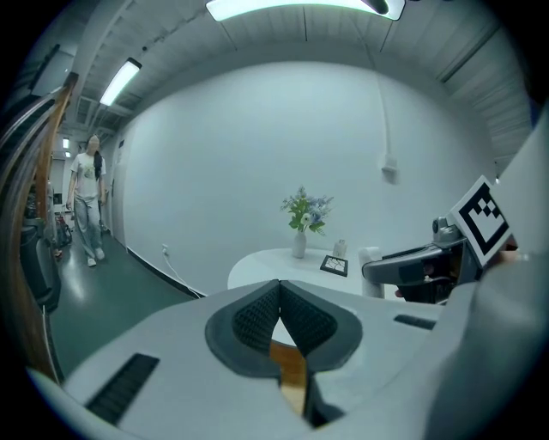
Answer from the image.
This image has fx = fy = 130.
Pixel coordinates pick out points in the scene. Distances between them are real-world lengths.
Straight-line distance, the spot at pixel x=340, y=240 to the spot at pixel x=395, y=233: 404 mm.
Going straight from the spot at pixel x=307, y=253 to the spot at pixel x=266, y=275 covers 313 mm.
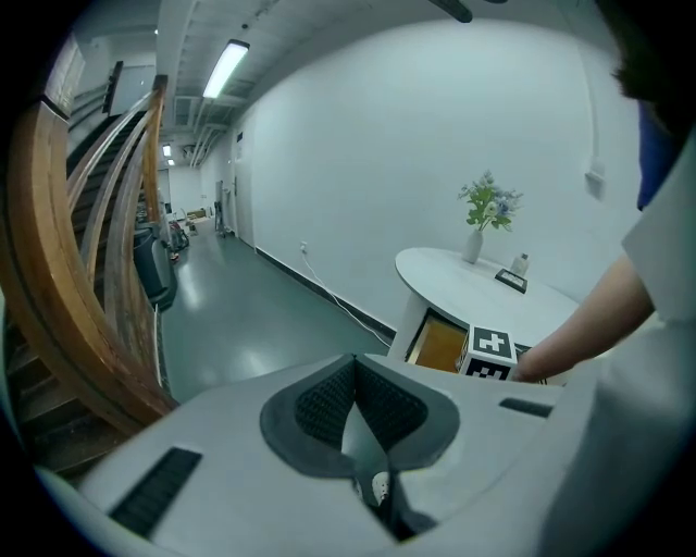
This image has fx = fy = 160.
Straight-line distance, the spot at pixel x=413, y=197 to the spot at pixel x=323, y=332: 1052 mm.
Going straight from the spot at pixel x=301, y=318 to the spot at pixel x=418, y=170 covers 1265 mm.
